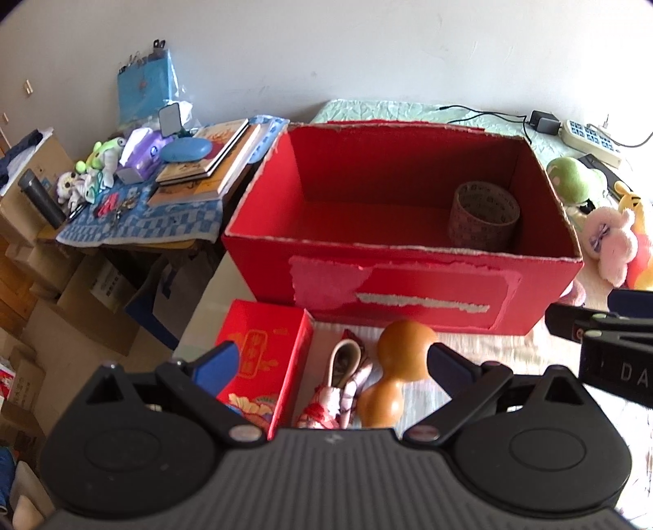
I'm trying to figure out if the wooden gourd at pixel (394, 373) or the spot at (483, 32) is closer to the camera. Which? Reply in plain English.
I'd say the wooden gourd at pixel (394, 373).
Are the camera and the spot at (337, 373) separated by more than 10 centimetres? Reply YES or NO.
YES.
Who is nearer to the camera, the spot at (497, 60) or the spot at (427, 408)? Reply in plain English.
Pretty sure it's the spot at (427, 408).
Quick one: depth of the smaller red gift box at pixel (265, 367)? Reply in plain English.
Estimated at 26.2 centimetres.
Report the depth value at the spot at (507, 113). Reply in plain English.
The depth is 55.8 centimetres.
